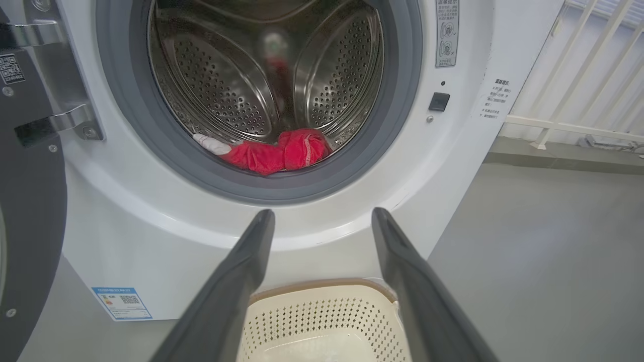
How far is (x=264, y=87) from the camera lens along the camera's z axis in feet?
1.896

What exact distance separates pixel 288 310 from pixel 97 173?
36.3cm

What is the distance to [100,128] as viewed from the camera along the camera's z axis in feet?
0.854

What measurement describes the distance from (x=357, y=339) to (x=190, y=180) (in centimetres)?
44.6

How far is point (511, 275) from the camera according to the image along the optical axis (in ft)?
2.354

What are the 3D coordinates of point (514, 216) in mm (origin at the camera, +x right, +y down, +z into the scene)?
(774, 92, 975)

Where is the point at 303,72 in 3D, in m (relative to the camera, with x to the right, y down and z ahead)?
(-0.045, -0.284, 0.567)

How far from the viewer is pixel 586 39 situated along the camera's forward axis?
1.150 m

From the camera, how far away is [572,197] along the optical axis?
1.168 metres

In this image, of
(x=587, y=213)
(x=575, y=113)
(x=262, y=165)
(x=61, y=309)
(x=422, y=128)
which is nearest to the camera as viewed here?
(x=422, y=128)

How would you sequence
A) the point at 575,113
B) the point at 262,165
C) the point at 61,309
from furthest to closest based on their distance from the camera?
the point at 575,113 > the point at 61,309 > the point at 262,165

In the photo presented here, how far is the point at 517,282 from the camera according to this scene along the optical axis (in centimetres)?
69.9

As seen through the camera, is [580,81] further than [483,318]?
Yes

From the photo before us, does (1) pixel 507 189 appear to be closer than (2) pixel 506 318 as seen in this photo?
No

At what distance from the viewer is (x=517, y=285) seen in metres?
0.689

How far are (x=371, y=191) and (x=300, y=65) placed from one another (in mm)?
367

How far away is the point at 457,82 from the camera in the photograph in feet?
0.960

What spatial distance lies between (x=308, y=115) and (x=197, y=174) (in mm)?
372

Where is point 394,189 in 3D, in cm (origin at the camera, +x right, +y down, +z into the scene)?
(10.8, -0.6, 37.1)

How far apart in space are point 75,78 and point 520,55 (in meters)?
0.472

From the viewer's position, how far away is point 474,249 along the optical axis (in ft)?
2.602

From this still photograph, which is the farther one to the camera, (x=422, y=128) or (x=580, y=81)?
(x=580, y=81)

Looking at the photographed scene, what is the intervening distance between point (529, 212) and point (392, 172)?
102.8 cm
